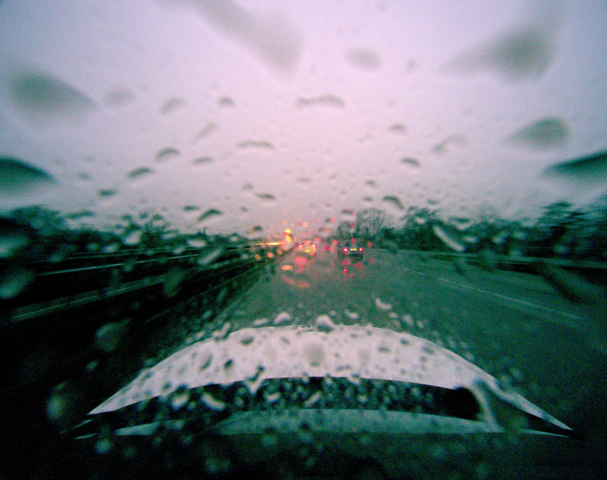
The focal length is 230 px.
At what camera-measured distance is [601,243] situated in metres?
17.5

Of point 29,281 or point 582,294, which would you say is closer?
point 29,281

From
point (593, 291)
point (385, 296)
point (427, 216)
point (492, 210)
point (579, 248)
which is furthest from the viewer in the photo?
point (427, 216)

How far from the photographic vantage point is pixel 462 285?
7.34 meters

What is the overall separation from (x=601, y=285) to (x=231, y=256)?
12948 mm

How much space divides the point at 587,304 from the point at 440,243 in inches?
1205

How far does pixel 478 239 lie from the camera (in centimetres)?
2725

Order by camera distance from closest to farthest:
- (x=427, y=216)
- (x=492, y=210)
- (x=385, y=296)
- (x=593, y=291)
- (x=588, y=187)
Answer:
(x=385, y=296) < (x=593, y=291) < (x=588, y=187) < (x=492, y=210) < (x=427, y=216)

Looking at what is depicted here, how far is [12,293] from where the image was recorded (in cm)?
242

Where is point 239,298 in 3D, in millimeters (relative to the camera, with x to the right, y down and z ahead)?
(-1856, 1618, 6193)

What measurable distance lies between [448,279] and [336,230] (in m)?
9.26

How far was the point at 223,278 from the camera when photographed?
8587 mm

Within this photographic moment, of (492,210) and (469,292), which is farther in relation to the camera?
(492,210)

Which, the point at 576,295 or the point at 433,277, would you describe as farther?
the point at 433,277

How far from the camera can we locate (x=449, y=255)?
19130 mm

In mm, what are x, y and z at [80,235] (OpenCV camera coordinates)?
(-38732, -449, 38660)

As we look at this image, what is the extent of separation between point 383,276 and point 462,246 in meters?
22.7

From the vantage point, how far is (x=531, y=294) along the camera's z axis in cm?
613

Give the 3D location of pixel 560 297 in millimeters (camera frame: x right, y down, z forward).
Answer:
(6356, 1463, 5700)

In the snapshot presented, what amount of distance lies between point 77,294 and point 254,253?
394 inches

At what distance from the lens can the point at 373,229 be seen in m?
16.5

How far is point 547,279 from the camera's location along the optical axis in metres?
8.16

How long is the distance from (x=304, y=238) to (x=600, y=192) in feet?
75.1
